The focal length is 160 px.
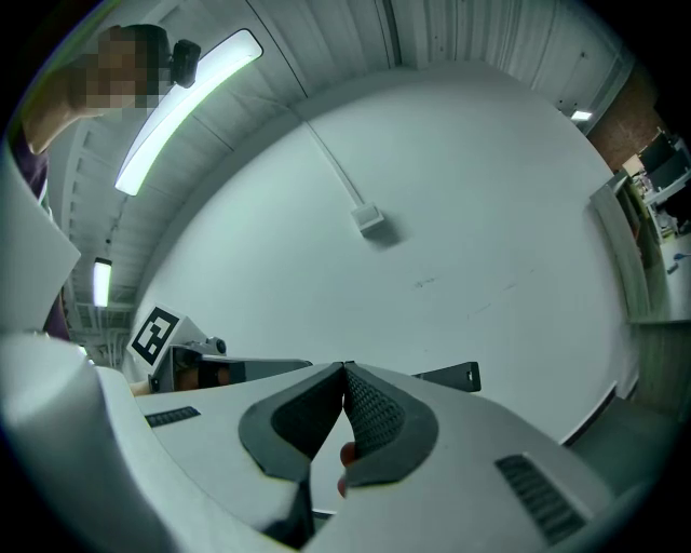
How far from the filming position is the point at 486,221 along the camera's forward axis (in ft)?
1.428

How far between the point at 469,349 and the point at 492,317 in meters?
0.124

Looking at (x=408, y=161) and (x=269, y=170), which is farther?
(x=269, y=170)

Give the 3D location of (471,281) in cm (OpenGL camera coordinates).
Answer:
(38.4, -1.4, -42.8)

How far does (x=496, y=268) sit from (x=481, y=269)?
0.186 feet

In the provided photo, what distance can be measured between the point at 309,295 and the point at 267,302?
203 millimetres

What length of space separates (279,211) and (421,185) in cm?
60.3

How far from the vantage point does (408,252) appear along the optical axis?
1.629ft

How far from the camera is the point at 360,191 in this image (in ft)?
1.898

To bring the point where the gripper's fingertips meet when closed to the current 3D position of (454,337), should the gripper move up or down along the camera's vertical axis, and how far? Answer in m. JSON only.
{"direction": "down", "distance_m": 0.129}

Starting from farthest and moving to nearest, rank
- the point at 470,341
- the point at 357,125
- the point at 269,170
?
the point at 269,170, the point at 357,125, the point at 470,341

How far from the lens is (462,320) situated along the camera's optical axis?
16.50 inches

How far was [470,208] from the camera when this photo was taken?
1.497 feet

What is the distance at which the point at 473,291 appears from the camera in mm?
422

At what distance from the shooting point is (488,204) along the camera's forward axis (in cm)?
43.8

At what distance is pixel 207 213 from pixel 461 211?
147.6 cm

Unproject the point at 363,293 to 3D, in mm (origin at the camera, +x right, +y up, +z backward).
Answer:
(55, -53, -518)

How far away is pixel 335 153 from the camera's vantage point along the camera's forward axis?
648mm

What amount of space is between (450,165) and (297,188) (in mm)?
652

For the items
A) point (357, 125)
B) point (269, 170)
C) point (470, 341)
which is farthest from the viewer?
point (269, 170)

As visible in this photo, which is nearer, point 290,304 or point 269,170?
point 290,304

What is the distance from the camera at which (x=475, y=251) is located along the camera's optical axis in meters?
0.436

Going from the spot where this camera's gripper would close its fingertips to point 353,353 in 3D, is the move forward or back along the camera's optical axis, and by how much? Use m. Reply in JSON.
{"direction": "forward", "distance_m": 0.390}

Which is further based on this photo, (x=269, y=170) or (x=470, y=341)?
(x=269, y=170)

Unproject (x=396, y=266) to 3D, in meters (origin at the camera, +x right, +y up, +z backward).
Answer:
(0.160, 0.033, -0.501)

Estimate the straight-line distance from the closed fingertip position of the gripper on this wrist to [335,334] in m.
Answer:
0.441

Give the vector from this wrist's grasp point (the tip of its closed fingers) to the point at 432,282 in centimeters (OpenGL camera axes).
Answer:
(27.0, 3.5, -35.6)
